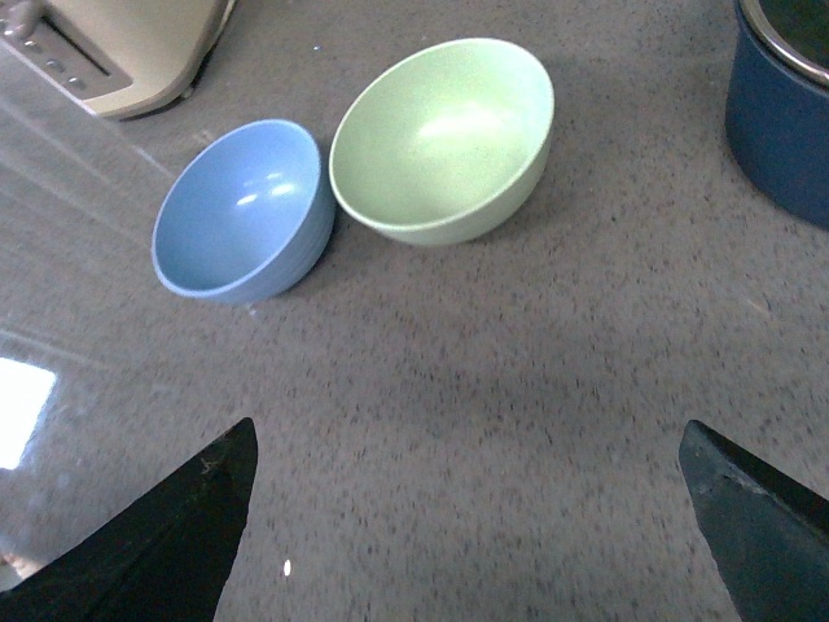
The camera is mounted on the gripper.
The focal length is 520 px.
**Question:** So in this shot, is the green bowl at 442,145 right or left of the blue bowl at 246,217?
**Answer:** right

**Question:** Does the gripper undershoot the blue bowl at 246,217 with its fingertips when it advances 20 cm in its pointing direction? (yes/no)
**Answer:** yes

